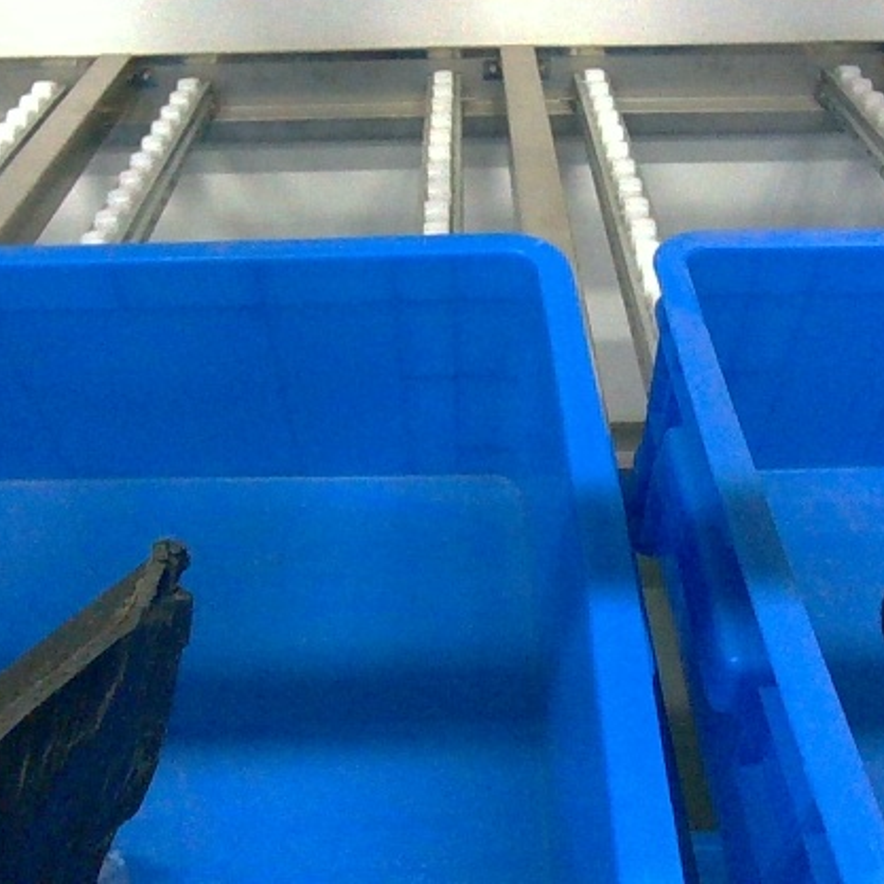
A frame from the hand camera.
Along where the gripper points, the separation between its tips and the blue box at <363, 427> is 31.9 cm.
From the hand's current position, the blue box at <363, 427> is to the left.
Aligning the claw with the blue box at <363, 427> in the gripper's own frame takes 6.3 cm to the left and 17.8 cm down.
